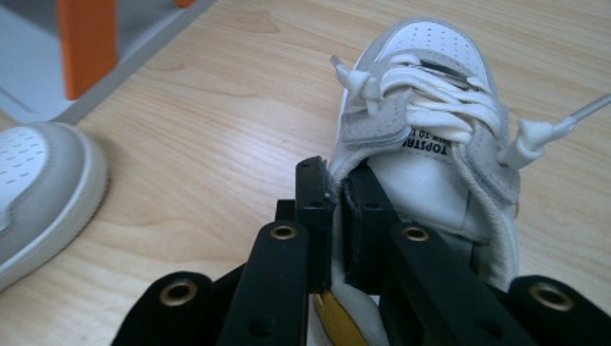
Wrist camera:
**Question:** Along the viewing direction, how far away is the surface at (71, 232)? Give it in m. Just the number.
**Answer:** 0.170

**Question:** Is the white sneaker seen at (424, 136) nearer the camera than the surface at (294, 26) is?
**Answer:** Yes

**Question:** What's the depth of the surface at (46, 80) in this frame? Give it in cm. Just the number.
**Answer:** 21.6

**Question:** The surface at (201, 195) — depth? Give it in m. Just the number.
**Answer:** 0.184

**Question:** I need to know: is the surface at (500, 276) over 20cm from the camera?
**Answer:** No

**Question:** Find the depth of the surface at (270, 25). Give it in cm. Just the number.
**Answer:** 24.5

